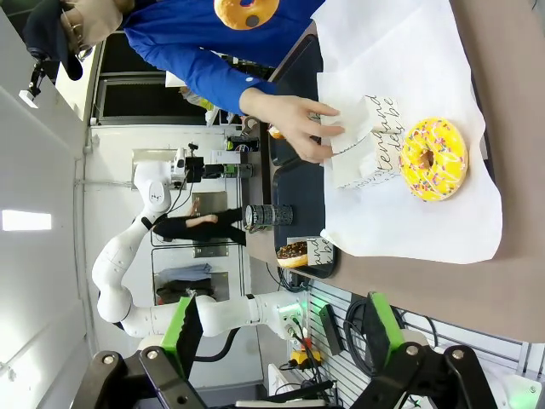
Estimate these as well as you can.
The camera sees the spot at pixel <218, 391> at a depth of 4.441 meters.
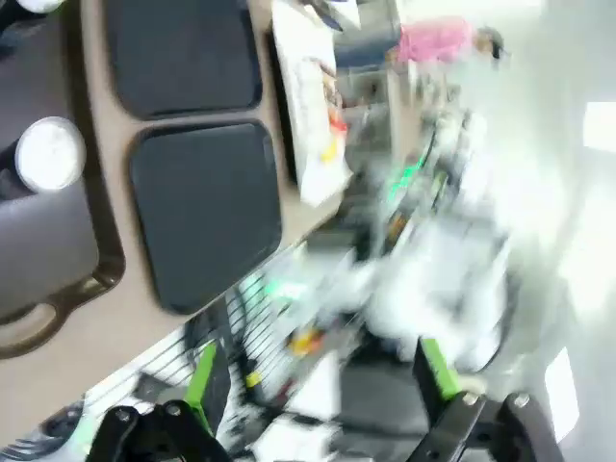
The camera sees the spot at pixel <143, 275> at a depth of 0.411 meters.
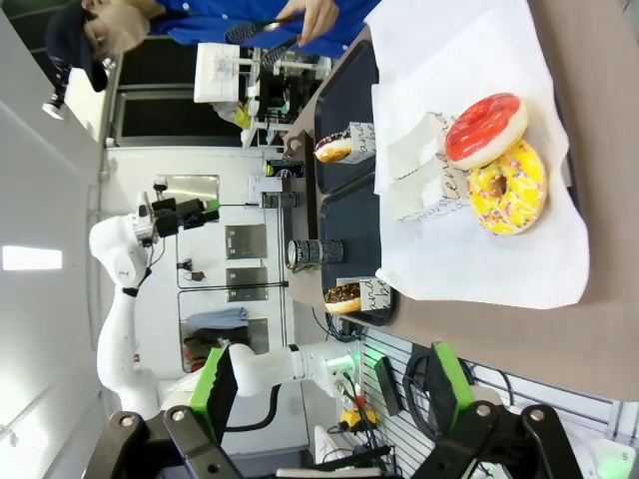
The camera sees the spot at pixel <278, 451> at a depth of 4.539 meters.
